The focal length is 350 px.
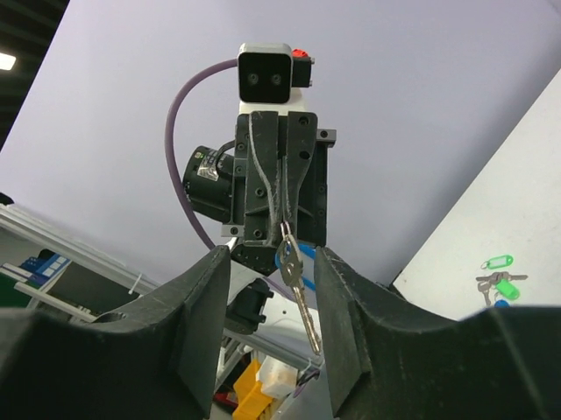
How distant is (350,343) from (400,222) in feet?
2.768

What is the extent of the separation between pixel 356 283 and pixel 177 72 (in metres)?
0.718

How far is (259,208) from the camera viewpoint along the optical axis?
24.5 cm

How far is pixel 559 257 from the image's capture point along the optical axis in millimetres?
544

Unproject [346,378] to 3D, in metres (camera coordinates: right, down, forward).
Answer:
(0.015, 0.038, 0.076)

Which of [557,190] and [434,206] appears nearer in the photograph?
[557,190]

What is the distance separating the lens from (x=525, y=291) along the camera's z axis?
56.1 centimetres

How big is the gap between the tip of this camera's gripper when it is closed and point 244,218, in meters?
0.104

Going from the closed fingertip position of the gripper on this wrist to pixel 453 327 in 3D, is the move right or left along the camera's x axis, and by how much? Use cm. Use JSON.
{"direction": "right", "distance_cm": 2.3}

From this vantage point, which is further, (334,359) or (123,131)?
(123,131)

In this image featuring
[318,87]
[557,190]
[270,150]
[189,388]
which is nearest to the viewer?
[189,388]

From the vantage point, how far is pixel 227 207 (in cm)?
34.6

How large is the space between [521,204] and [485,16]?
41.7cm

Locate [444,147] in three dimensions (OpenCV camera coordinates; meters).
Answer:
(0.396, -0.147, 0.818)

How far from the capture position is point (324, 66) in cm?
73.5

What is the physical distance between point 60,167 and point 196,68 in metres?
0.366

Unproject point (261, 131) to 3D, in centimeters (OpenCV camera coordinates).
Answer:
(-1.2, -5.6, 24.9)

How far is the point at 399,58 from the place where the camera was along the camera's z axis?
746 millimetres

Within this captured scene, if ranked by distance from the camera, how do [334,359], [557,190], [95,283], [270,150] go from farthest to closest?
1. [95,283]
2. [557,190]
3. [270,150]
4. [334,359]

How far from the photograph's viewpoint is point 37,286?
2470 mm

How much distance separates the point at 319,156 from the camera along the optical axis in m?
0.281

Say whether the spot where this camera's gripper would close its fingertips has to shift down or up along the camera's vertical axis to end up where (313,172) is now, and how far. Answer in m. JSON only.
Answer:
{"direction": "up", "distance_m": 0.046}

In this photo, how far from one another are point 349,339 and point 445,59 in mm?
849

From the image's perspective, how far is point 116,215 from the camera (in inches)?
30.94

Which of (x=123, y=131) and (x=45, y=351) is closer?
(x=45, y=351)

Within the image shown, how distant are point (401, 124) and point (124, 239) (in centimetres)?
69.6

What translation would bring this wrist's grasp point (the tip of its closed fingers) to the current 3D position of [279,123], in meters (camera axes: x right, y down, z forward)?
(0.003, -0.082, 0.109)
